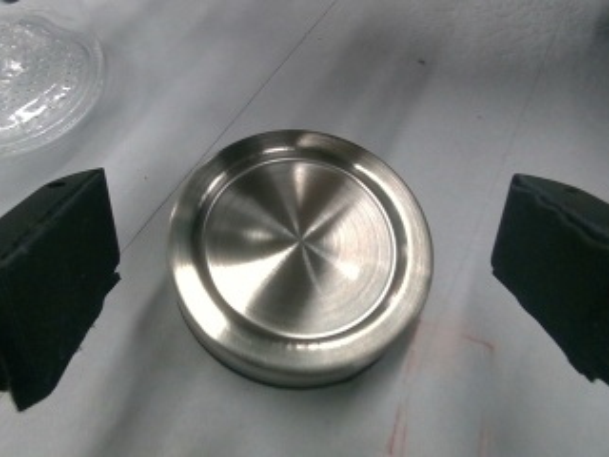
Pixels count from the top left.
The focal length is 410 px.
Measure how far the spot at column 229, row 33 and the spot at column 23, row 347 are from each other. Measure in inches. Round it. 6 inches.
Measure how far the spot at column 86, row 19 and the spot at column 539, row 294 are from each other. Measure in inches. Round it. 7 inches.
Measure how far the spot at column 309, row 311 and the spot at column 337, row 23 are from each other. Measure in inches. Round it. 5 inches.
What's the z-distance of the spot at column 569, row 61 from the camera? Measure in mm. 186 millimetres.
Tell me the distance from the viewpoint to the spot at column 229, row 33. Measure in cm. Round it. 17 centimetres.
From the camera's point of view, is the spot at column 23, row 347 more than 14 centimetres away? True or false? False.
